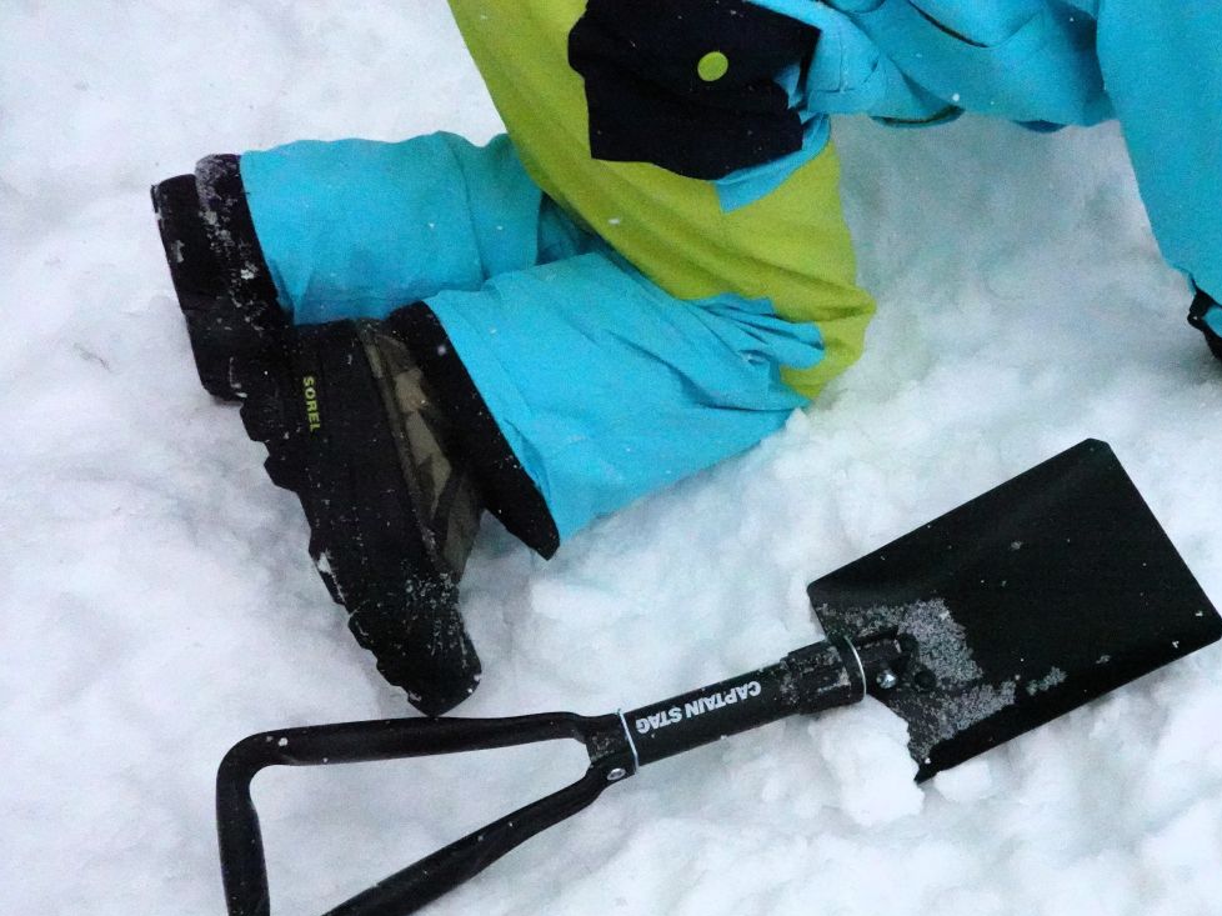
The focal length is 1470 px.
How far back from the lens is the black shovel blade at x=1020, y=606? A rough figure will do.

35 inches

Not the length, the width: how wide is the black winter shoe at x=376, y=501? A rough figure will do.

4 inches

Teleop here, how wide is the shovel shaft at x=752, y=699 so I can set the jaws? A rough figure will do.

1 inch

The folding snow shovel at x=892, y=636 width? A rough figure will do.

5 inches

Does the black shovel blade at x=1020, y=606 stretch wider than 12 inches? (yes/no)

no

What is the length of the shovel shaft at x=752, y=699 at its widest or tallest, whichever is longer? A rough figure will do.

6 inches

